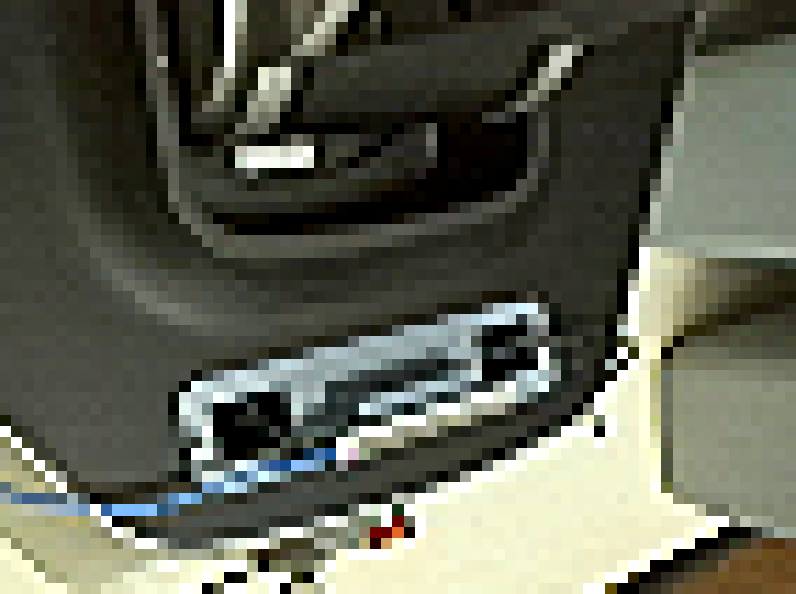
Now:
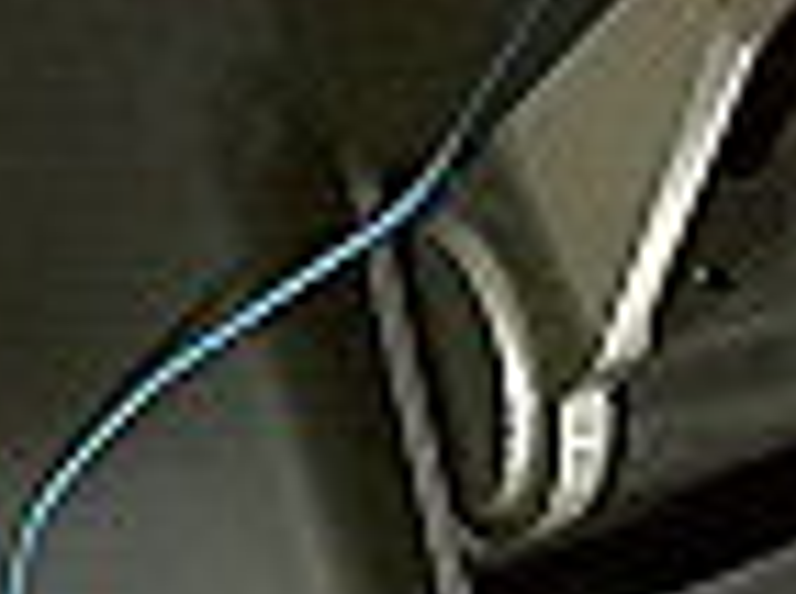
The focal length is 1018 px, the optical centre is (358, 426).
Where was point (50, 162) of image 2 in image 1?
out of view
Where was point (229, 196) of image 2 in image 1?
out of view
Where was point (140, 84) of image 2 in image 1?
out of view
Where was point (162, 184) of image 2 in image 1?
out of view
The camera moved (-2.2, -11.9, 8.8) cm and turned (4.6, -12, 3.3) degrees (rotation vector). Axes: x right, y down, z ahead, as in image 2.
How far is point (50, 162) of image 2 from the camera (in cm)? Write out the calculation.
Same point in image 1: out of view, so can't triangulate
Estimated depth ≈ 33.3 cm
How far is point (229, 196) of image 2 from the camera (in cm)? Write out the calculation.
Same point in image 1: out of view, so can't triangulate
Estimated depth ≈ 34.7 cm
